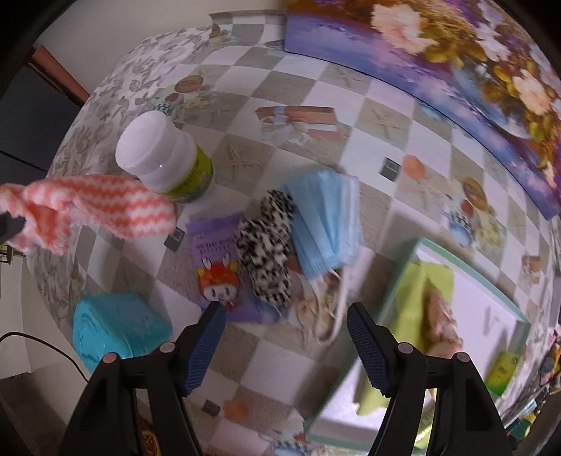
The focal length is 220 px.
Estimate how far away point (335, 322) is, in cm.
18.8
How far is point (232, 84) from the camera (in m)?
0.229
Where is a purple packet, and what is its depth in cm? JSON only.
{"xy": [211, 238], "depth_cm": 19.3}
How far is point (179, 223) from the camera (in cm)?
21.4
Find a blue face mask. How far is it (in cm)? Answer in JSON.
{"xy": [326, 222], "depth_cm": 18.2}
